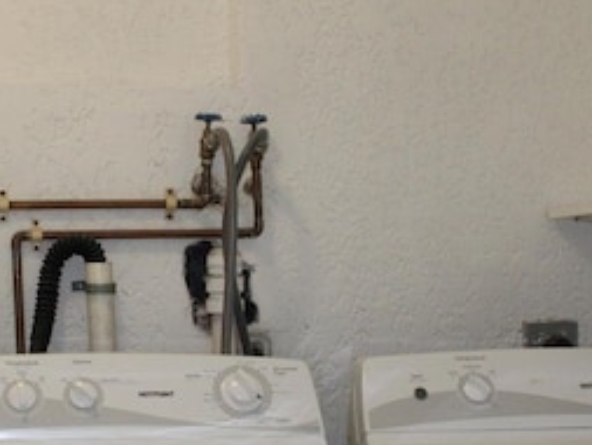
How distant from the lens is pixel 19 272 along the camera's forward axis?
1908 millimetres

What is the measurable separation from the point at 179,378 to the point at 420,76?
980 millimetres

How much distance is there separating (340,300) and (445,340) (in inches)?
10.4

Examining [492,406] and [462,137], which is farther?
[462,137]

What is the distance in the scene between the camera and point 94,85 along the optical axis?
2.01 metres

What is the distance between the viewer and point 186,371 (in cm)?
165

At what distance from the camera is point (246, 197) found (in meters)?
2.09

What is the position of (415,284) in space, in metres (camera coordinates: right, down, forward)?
(0.26, 0.14, 2.19)

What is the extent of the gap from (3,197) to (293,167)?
65 centimetres

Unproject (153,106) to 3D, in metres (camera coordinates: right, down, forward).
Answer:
(-0.31, -0.25, 2.04)

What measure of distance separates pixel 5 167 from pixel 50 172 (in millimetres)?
95

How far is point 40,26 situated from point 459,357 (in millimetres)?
1120

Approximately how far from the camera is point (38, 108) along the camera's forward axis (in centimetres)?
197

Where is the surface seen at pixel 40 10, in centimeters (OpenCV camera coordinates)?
(-56, -46, 202)

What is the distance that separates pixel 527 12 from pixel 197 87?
0.81m

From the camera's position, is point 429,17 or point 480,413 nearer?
point 480,413

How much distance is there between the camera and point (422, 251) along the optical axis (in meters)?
2.20

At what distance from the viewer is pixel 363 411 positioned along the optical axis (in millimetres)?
1756

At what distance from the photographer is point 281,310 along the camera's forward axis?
6.87 feet

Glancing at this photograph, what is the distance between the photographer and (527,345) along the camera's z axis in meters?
2.13
